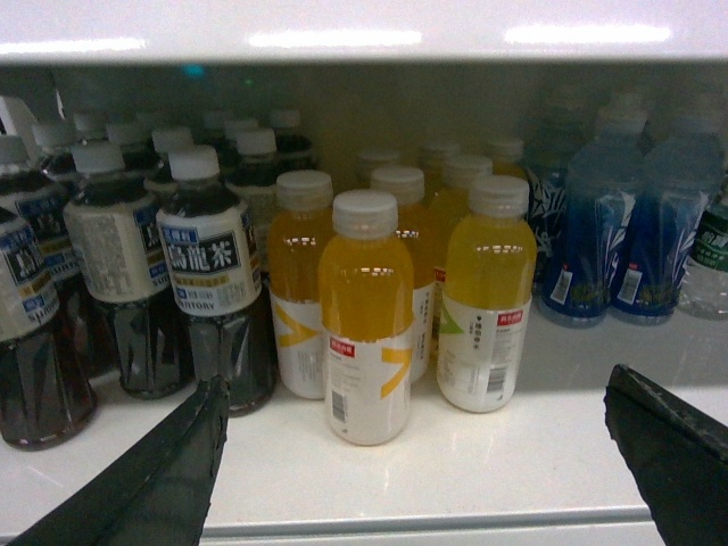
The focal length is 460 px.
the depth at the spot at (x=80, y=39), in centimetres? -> 14.8 cm.
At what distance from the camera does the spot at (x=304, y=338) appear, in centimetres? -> 35.3 cm.
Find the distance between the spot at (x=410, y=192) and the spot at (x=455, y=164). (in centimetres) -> 6.9 cm.
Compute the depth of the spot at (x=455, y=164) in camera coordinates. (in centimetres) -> 37.9 cm.
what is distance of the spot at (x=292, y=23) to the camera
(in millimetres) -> 151 mm.
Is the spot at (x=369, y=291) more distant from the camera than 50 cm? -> No.
